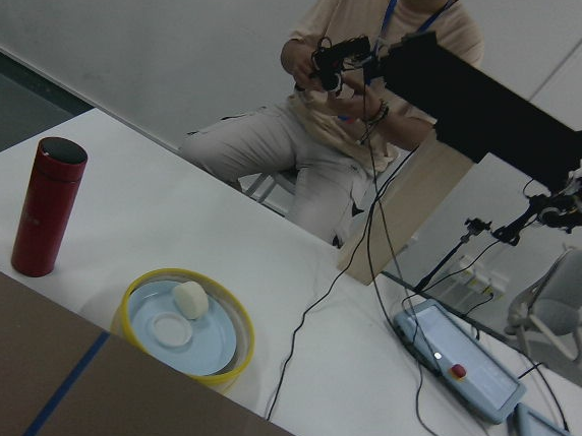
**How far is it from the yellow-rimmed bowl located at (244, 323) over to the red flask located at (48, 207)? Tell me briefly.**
~35.0 cm

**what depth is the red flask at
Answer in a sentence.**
It's 65.2 cm away.

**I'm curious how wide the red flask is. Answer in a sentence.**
I'd say 6.2 cm.

